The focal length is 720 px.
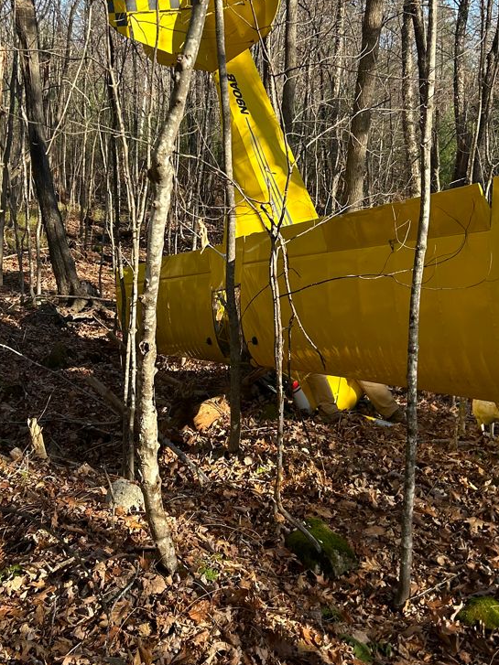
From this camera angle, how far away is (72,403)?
8.62 m

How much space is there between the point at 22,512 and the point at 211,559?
4.97 ft

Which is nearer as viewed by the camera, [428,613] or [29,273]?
[428,613]

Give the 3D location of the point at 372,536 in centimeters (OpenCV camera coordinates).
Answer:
(95, 157, 580)

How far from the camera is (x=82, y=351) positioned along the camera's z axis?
10.4 m

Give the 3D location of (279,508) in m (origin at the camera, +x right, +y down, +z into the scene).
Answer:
(0.22, 1.28, 5.47)

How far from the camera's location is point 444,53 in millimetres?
15420

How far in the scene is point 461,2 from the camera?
1065 centimetres

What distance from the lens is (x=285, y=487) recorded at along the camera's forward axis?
6376 mm

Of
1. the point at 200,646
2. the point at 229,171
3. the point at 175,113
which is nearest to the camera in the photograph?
the point at 175,113

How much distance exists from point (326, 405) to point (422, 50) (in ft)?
12.0

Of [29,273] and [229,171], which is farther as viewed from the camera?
[29,273]

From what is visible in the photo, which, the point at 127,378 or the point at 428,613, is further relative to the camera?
the point at 127,378

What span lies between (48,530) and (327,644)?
212 centimetres

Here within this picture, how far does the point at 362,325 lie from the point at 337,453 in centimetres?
162

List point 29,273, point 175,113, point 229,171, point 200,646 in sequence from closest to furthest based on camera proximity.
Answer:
point 175,113
point 200,646
point 229,171
point 29,273

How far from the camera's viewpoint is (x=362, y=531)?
5848 mm

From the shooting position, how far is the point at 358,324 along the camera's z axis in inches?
224

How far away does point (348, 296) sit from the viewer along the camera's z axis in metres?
5.71

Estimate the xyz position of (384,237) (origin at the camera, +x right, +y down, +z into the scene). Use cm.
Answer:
(103, -73, 545)

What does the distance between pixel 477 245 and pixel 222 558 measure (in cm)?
286

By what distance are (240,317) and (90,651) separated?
10.3ft

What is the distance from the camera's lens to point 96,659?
168 inches
